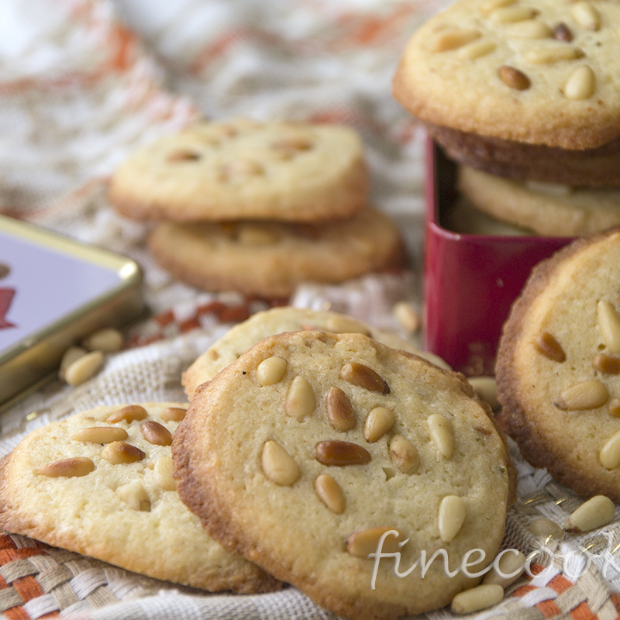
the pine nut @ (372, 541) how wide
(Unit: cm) 0.5
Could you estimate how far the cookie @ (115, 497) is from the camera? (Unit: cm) 27.9
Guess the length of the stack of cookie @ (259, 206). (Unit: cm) 8.7
